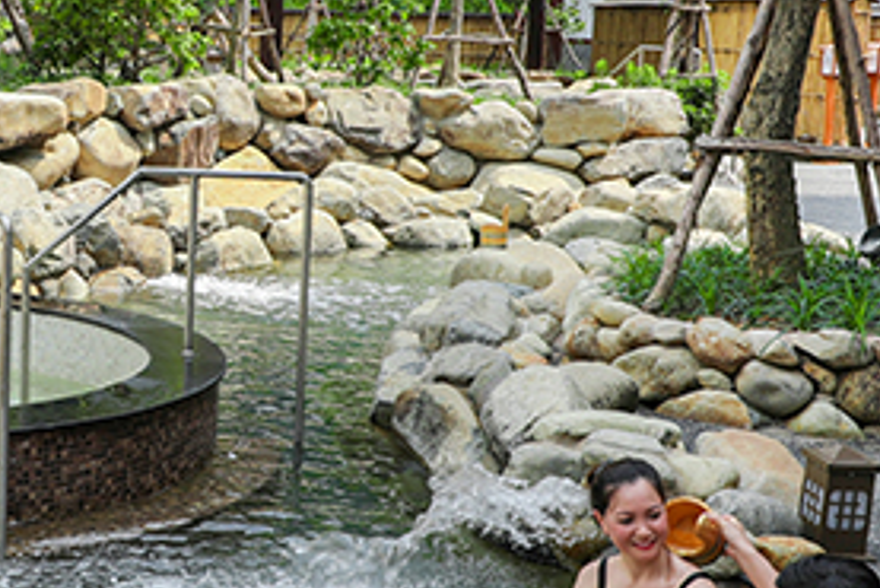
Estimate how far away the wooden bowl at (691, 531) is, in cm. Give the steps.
Edges: (696, 498), (696, 565)
Actual span ≈ 17.6 cm
Apparent span = 565 − 498 = 67 px
Focal length ≈ 1550 px
Depth = focal length × actual span ÷ apparent span = 1550 × 17.6 ÷ 67 = 407.2 cm
